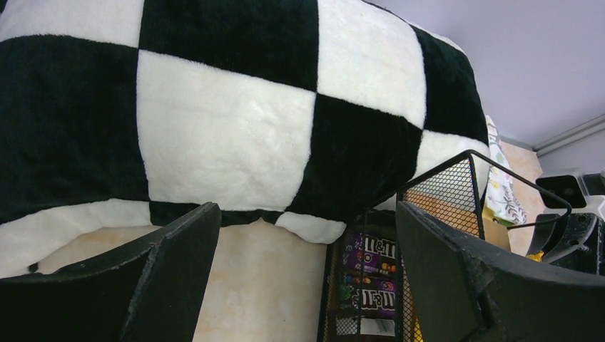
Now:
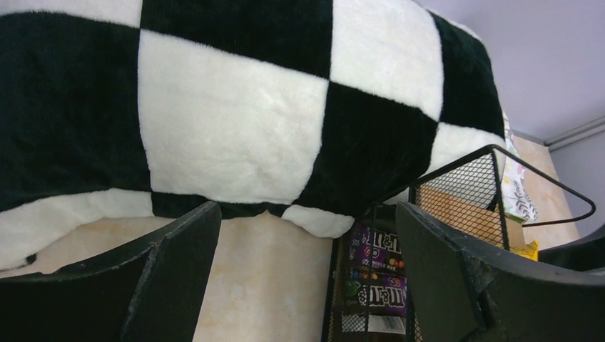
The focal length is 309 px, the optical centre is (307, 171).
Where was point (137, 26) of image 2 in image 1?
[136, 46]
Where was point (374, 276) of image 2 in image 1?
[367, 280]
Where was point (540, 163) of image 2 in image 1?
[528, 168]
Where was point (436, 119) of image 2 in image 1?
[421, 127]
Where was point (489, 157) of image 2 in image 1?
[467, 161]
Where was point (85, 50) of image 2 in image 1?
[88, 69]
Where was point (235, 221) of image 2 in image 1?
[230, 229]
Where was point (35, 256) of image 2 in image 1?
[37, 265]
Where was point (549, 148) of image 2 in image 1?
[537, 153]
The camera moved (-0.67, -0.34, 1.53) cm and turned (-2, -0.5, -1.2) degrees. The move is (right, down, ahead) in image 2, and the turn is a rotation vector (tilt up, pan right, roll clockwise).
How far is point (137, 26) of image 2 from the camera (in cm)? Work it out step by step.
Same point in image 1: (136, 46)
Lens distortion: small
With the camera's turn undone = (136, 46) rotated by (2, 0.5, 1.2) degrees = (140, 30)
Disparity in y = 30 − 26 = 4 px, too small to triangulate
Estimated depth ≈ 21.8 cm
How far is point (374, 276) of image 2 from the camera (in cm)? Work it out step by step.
Same point in image 1: (367, 280)
Lens distortion: small
With the camera's turn undone = (367, 280) rotated by (2, 0.5, 1.2) degrees = (367, 269)
Disparity in x = 367 − 374 = -7 px, too small to triangulate
Estimated depth ≈ 39.3 cm
